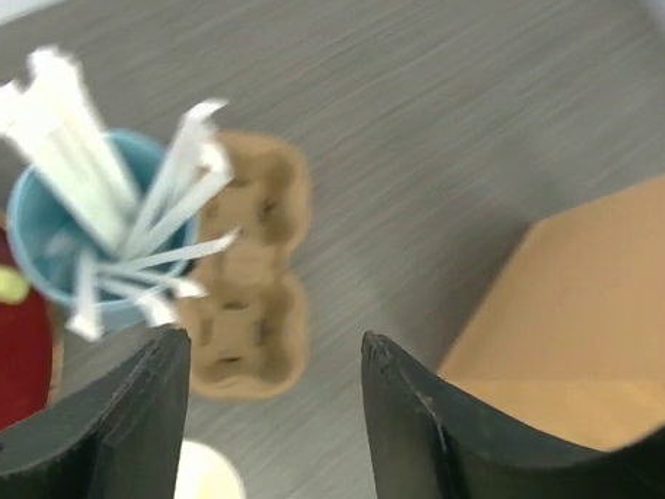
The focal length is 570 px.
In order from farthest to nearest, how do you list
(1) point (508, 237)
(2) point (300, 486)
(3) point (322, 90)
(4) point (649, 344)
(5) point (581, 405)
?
(1) point (508, 237), (3) point (322, 90), (2) point (300, 486), (5) point (581, 405), (4) point (649, 344)

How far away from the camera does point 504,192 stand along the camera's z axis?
616mm

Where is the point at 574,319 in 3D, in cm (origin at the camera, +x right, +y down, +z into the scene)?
(17.2, 5.0, 42.2)

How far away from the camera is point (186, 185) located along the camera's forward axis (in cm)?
33.4

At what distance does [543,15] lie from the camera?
27.03 inches

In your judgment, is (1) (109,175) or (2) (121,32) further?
(2) (121,32)

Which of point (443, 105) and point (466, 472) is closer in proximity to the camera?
point (466, 472)

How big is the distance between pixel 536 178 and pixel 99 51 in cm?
45.8

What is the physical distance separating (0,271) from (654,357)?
390 mm

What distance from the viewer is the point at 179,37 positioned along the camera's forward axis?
1.740 feet

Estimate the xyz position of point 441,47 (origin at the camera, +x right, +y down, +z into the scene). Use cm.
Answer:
(11.5, -21.6, 62.8)

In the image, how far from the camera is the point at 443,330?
55.7cm

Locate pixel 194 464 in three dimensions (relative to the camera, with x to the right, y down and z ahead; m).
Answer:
(-0.090, 0.140, 0.359)

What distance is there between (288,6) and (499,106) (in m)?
0.249

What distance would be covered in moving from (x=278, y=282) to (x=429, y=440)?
379 millimetres

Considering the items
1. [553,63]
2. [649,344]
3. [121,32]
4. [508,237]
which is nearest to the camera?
[649,344]

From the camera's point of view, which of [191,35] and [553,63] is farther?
[553,63]

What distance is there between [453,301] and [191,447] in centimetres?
30.4

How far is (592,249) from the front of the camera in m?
0.473

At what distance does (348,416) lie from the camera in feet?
1.664

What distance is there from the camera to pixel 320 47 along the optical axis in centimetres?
57.9

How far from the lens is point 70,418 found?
0.083 m
